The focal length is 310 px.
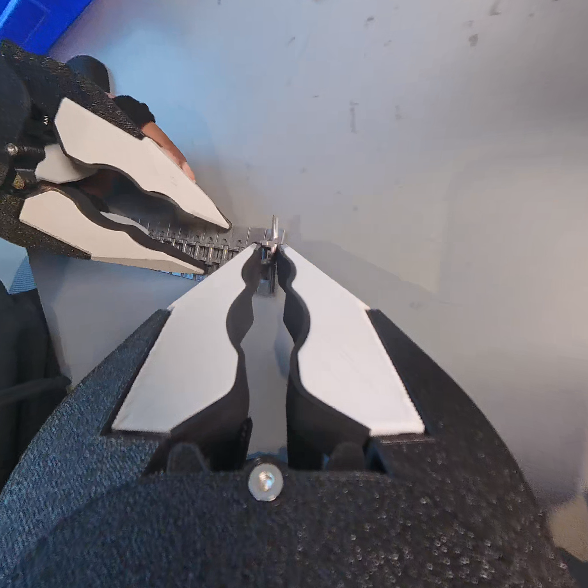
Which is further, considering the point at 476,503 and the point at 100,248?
the point at 100,248

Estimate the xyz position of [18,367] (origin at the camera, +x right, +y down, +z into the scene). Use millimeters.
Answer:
(-235, 62, 252)

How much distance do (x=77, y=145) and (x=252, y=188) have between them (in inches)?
3.71

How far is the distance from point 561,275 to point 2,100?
0.249 m

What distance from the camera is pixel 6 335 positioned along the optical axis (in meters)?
0.261

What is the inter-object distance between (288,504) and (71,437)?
0.143 ft

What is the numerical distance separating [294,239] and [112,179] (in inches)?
5.87

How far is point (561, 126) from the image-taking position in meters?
0.120

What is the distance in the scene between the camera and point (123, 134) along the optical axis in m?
0.151

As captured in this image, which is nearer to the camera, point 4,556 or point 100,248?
point 4,556

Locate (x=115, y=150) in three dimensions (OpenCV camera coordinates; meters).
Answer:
(-0.094, -0.075, 0.153)

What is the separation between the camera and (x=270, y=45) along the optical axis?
0.615 ft

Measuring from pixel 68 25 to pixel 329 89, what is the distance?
377 millimetres

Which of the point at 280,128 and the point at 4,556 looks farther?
the point at 280,128

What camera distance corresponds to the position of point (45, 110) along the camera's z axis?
14.2 cm

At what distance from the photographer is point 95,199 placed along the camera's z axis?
0.187 meters

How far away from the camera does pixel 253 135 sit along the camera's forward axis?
0.189 m

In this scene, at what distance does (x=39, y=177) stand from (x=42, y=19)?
0.297 metres

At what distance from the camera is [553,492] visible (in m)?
0.116

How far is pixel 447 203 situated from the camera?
5.37 inches

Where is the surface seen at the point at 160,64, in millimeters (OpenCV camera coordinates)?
(-111, -190, 240)
